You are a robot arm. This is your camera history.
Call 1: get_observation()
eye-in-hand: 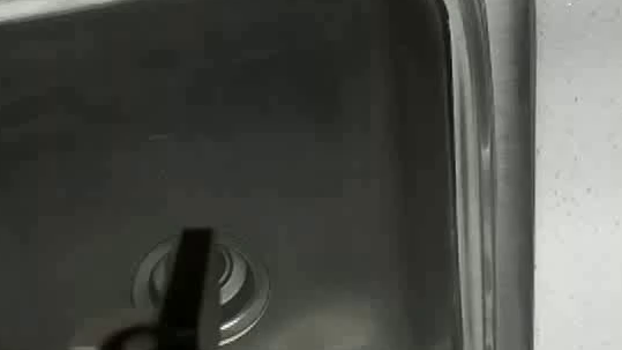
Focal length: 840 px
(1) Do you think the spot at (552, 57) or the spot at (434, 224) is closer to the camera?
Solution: Closer: the spot at (552, 57)
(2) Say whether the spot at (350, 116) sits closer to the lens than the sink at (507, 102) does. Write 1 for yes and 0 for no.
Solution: 0
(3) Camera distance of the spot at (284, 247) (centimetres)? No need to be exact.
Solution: Looks like 69cm.
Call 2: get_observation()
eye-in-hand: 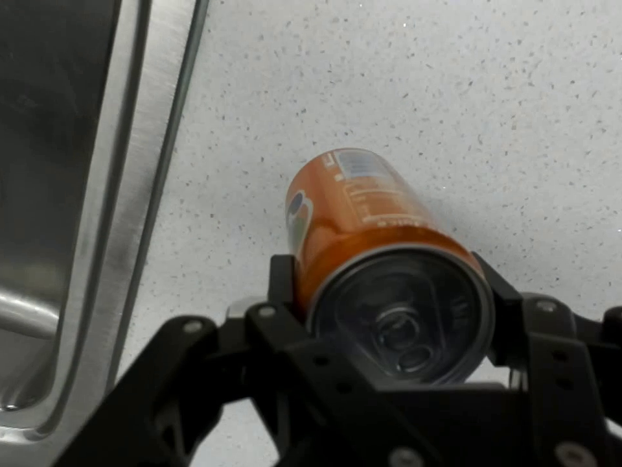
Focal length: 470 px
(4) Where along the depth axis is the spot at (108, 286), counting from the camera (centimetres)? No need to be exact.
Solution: The spot at (108, 286) sits about 35cm away.
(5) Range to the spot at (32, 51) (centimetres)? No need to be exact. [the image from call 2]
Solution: I'd estimate 40cm.
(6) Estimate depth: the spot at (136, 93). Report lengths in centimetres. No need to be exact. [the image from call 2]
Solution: About 29cm from the camera.
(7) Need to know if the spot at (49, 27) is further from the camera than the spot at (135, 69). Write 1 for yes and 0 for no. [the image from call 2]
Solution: 1
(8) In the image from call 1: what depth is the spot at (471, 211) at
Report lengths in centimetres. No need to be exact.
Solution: Close to 55cm.
